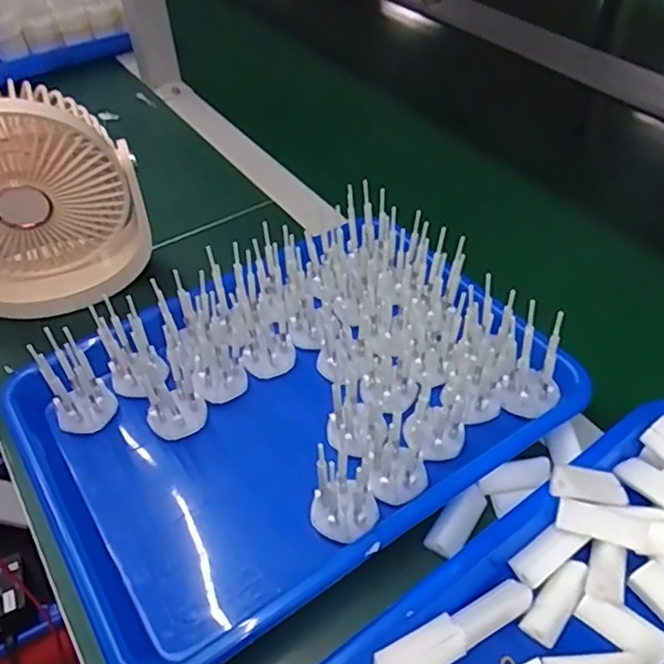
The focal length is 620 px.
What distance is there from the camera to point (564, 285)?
3.797 feet

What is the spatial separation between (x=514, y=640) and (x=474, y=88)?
1055 millimetres

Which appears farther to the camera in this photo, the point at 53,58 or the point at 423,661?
the point at 53,58

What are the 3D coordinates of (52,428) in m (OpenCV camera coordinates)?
(-0.189, 0.065, 0.416)

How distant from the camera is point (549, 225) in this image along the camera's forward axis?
47.24 inches

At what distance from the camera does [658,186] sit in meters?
1.161

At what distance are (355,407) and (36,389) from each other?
21.7cm

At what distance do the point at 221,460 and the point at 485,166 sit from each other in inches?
37.81

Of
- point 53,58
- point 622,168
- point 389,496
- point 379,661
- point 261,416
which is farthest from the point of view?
point 622,168

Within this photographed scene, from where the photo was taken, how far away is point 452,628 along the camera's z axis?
31.2 centimetres

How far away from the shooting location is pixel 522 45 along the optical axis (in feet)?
3.484

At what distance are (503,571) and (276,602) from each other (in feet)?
0.415

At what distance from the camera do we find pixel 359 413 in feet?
1.360

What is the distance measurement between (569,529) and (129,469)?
274 mm

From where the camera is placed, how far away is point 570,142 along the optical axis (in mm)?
1208

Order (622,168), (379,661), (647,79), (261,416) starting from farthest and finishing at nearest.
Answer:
1. (622,168)
2. (647,79)
3. (261,416)
4. (379,661)

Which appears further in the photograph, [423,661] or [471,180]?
[471,180]

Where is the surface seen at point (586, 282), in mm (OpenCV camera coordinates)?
(472, -91, 1165)

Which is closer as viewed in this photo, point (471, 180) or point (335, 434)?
point (335, 434)

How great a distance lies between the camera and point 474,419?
1.358 feet

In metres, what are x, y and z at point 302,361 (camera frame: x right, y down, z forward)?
(-0.021, 0.022, 0.454)

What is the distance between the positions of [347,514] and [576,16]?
1.313 meters

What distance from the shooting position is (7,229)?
1.508 feet
